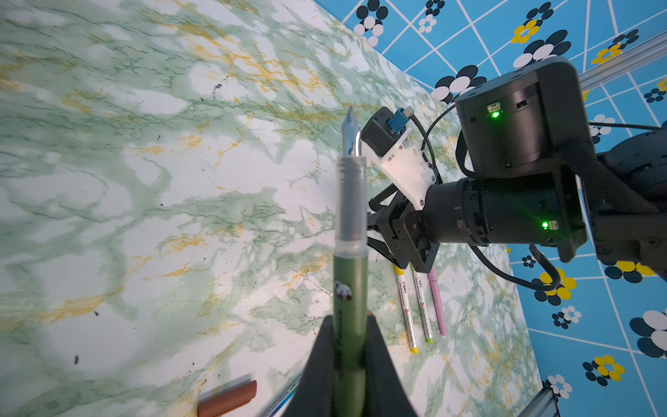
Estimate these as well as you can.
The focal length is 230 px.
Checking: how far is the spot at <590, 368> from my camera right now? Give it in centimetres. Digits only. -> 55.7
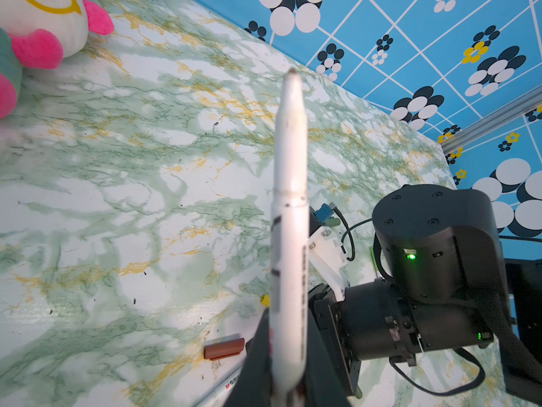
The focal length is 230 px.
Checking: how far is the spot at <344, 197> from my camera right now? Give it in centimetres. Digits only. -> 43.5
